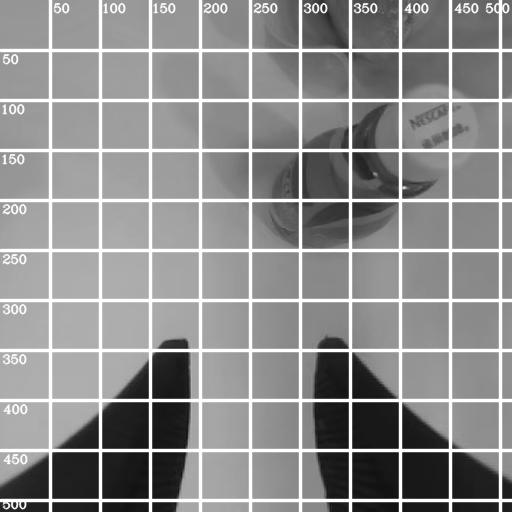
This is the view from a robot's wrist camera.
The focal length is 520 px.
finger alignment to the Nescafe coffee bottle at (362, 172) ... Right 45 millimetres, then up 22 millimetres
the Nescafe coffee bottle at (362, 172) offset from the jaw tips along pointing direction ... 106 millimetres
